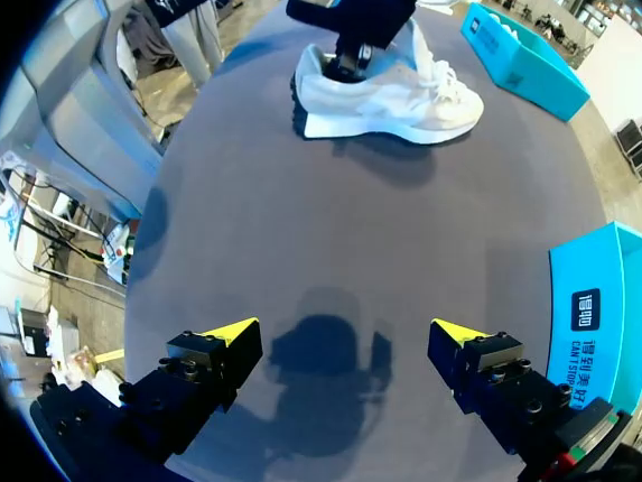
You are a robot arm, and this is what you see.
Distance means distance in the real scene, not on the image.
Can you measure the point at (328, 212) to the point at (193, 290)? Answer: about 0.193 m
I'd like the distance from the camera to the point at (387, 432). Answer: about 0.199 m
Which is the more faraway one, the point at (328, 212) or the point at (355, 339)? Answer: the point at (328, 212)
